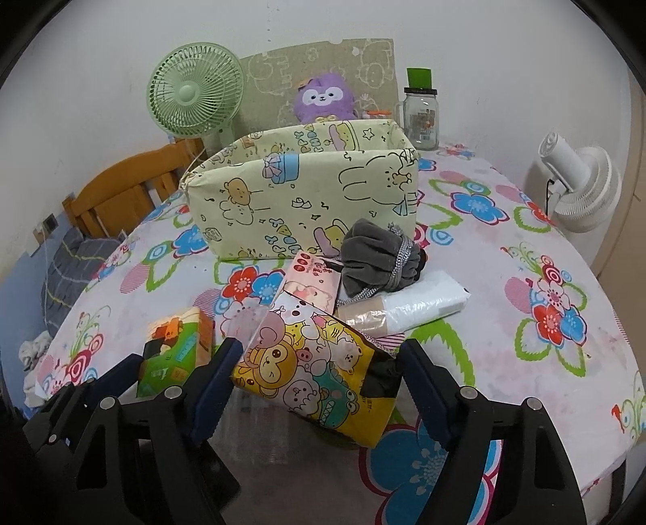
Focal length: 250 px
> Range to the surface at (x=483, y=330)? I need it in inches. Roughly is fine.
6 in
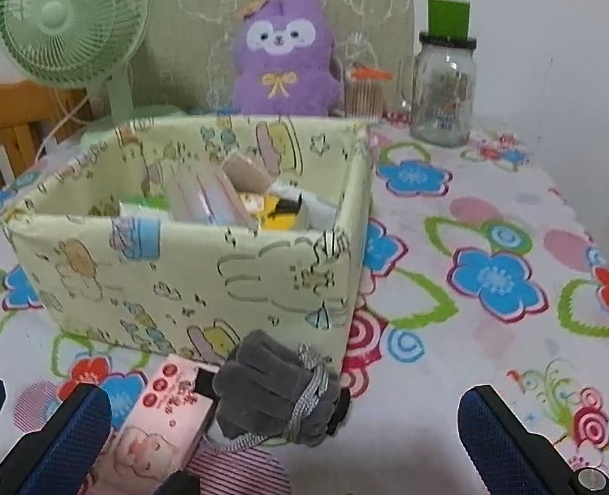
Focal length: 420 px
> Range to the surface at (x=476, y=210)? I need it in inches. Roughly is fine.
15 in
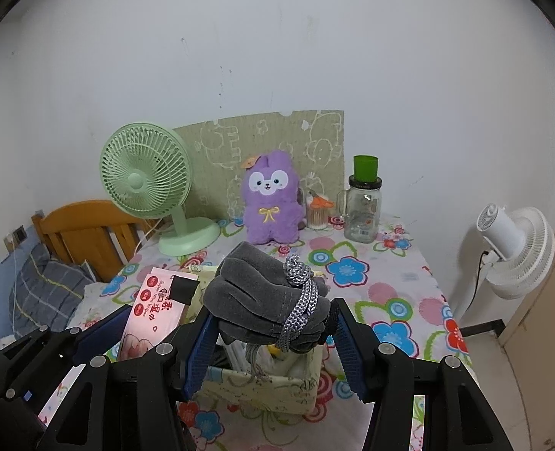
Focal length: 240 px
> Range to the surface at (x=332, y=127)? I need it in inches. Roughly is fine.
21 in
